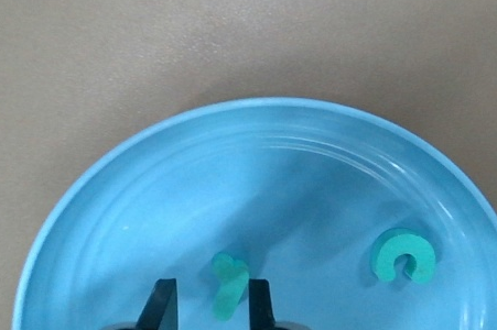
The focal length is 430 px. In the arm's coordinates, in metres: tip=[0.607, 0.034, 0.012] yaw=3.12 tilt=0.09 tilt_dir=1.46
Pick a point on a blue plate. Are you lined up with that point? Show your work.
Blue plate: at (290, 186)
Spot straight below the gripper: (213, 290)
Offset right in the image ≈ 0.032 m
Offset up in the image ≈ 0.042 m
Image right, in the arm's axes = (cos(yaw), sin(yaw)) = (cos(3.12), sin(3.12)) = (-1.000, 0.022)
Image up, in the arm's axes = (-sin(yaw), cos(yaw)) = (-0.022, -1.000)
Move = offset right * image right + offset up * image up = 0.032 * (-1.000, 0.022) + 0.042 * (-0.022, -1.000) = (-0.033, -0.041) m
New position = tip + move = (0.607, 0.034) + (-0.033, -0.041) = (0.574, -0.007) m
Distance to move = sqrt((-0.033)^2 + (-0.041)^2) = 0.053 m
Lined up (within 0.02 m)? 0.053 >= 0.02, so no
